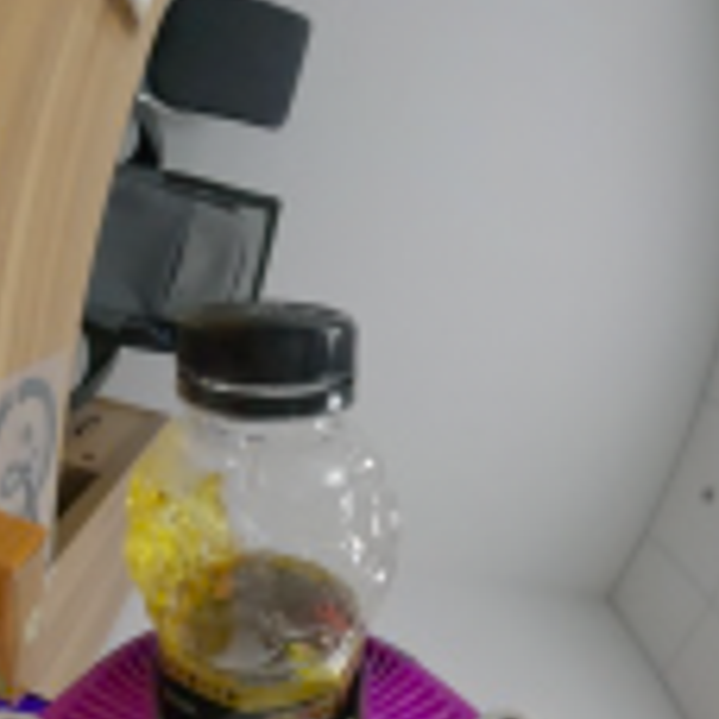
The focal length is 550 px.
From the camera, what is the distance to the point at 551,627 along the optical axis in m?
1.76

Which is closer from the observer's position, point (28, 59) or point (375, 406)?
point (28, 59)

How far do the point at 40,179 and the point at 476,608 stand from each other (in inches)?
72.04

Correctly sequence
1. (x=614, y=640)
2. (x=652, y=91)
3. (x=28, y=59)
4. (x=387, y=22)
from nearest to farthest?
(x=28, y=59)
(x=387, y=22)
(x=652, y=91)
(x=614, y=640)

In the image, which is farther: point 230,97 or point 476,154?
point 476,154

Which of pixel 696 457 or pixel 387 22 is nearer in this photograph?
pixel 387 22

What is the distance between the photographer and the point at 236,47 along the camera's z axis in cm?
125.0

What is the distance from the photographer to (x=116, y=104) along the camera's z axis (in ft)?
1.54

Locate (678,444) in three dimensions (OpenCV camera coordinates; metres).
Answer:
(1.330, 0.296, 1.964)

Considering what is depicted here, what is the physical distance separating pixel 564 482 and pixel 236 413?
6.637 feet

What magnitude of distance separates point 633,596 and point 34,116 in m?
2.43

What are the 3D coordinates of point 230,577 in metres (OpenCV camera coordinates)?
(-0.022, 0.038, 0.089)

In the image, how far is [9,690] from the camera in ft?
1.05

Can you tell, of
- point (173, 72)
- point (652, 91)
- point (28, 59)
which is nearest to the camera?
point (28, 59)

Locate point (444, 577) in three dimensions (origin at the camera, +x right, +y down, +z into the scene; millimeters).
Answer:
(333, 778, 1893)

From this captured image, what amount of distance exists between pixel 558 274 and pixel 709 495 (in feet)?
3.41

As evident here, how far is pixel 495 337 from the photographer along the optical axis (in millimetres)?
1751

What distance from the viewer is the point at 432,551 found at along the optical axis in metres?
1.88

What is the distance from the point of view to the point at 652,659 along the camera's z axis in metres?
1.67

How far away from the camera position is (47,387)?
49.0 cm

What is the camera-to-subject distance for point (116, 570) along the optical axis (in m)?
1.07

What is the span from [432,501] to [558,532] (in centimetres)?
56.3

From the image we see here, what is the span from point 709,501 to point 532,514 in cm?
74.8
